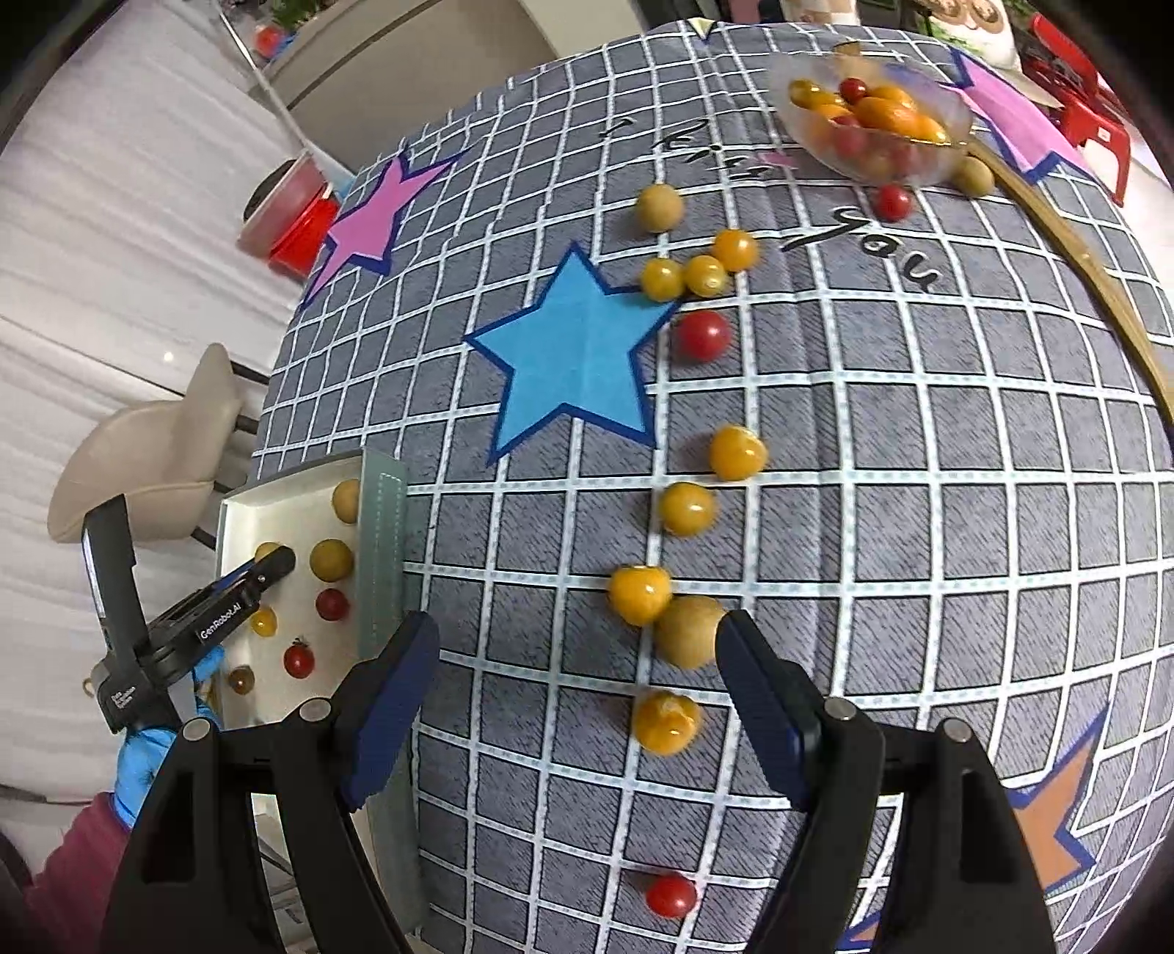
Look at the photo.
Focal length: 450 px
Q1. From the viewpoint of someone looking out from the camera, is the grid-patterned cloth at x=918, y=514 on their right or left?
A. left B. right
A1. B.

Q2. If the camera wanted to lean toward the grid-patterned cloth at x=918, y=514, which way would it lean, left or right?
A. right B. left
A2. A.

